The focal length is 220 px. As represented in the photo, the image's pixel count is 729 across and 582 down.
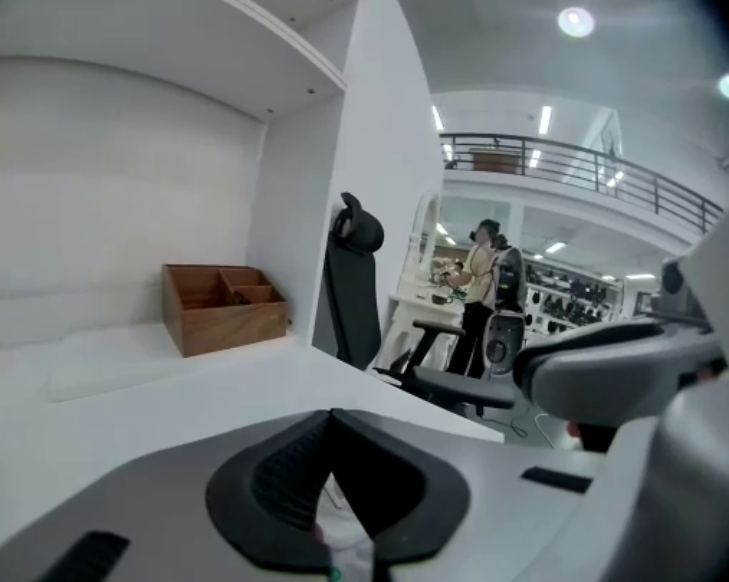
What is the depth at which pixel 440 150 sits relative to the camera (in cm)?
189.2

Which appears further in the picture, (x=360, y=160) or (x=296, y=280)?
(x=360, y=160)

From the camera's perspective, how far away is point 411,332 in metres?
1.376

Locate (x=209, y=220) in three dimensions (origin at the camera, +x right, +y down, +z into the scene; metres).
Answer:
(-0.324, -0.159, 0.384)

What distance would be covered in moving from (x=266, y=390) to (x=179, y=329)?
0.505 feet

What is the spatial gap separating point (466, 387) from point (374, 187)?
87.0 centimetres

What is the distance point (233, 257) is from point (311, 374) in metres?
0.340

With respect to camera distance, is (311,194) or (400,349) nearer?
(311,194)

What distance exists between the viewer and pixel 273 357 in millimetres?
329

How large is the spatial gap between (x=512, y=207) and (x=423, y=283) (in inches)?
119.15

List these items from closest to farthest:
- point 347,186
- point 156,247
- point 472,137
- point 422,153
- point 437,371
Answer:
point 156,247
point 437,371
point 347,186
point 422,153
point 472,137

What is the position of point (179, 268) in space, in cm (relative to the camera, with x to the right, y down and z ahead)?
(-31.3, -4.6, 29.1)

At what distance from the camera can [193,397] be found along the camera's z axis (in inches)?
7.24

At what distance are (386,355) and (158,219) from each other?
4.590 ft

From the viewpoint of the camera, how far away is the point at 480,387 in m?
0.436

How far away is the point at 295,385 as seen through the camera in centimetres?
27.2

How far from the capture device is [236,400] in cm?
20.7

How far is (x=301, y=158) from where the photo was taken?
0.391 m

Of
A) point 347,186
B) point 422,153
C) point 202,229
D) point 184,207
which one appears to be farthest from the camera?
point 422,153

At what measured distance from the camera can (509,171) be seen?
333.6cm

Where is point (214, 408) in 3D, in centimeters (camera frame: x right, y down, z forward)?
(-16.2, 13.0, 18.3)

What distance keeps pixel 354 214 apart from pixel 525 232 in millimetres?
3916

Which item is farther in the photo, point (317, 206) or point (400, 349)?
point (400, 349)
